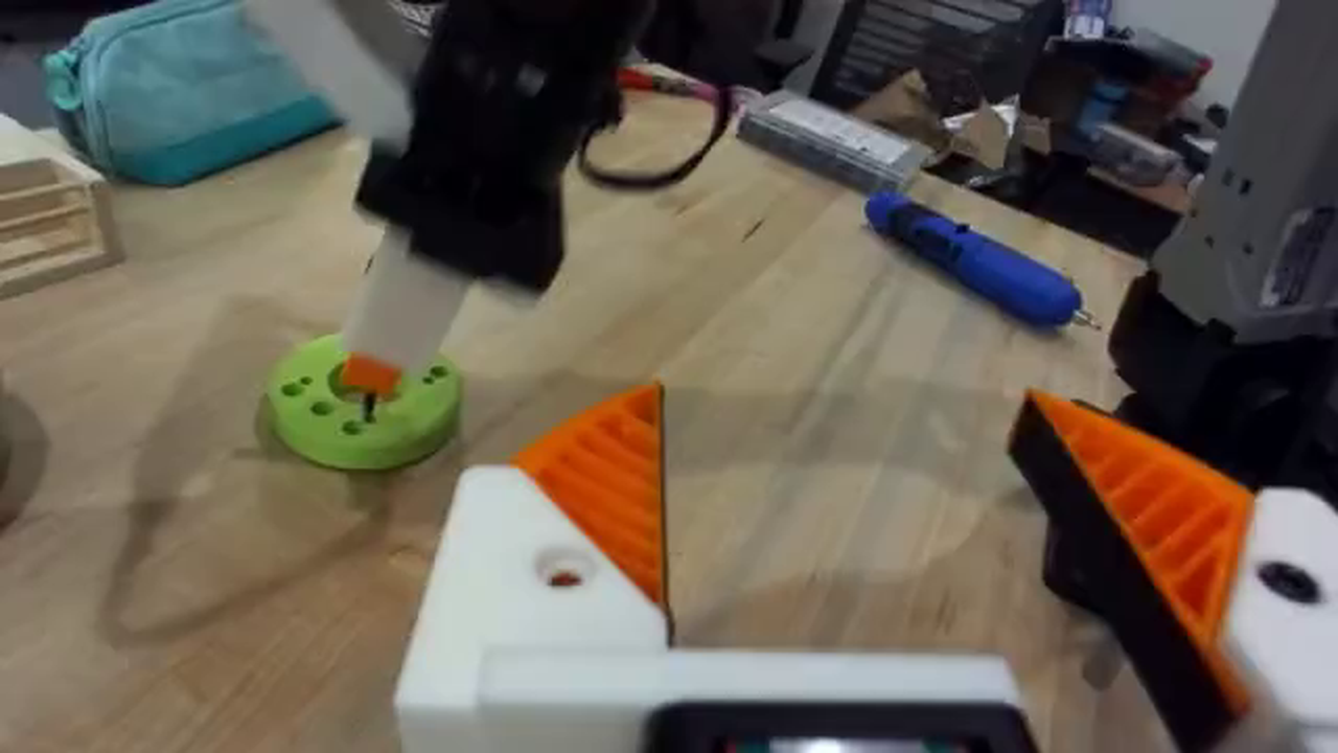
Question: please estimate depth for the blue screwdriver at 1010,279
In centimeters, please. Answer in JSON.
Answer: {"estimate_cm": 63.7}

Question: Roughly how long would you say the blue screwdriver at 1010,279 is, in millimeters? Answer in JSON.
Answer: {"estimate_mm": 233}

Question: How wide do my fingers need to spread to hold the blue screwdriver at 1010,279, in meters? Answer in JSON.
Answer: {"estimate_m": 0.044}

